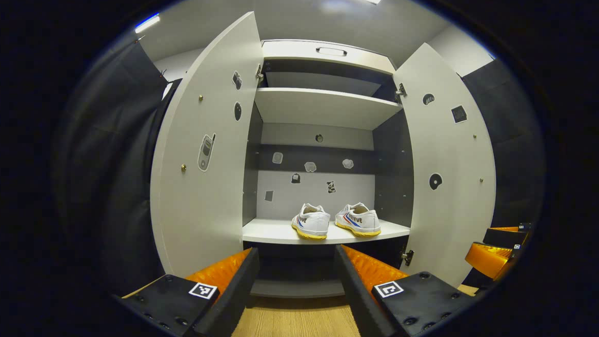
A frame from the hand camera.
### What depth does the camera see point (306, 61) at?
49.3 centimetres from the camera.

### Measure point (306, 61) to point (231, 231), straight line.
About 65.4 centimetres.

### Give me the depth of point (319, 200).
Close to 68.6 centimetres.

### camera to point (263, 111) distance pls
The depth is 61.8 centimetres.

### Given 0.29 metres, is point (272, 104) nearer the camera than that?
Nope.

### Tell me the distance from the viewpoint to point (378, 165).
Around 67.4 centimetres.

